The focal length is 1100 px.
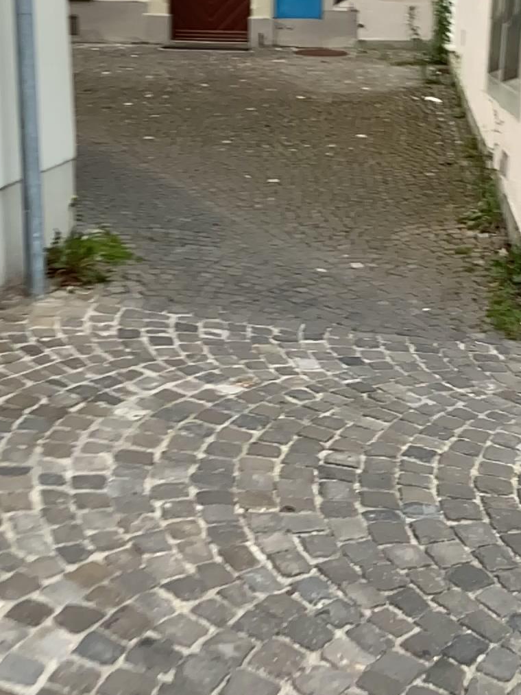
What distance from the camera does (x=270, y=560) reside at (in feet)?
8.82

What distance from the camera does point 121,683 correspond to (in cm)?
223

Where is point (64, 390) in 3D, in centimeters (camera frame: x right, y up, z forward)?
(-62, -14, 353)

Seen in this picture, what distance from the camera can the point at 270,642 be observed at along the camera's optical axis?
2.40 metres

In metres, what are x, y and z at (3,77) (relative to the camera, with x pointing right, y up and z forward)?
(-1.01, 1.06, 4.29)

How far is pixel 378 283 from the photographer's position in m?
4.91

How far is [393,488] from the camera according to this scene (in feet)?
10.1

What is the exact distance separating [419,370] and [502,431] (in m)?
0.55

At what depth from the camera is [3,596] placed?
2465mm

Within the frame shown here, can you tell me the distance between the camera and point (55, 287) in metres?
4.46

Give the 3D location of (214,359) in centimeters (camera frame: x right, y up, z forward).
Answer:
(-16, -4, 389)

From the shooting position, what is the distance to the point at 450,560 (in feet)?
8.97

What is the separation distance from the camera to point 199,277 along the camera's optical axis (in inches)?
187
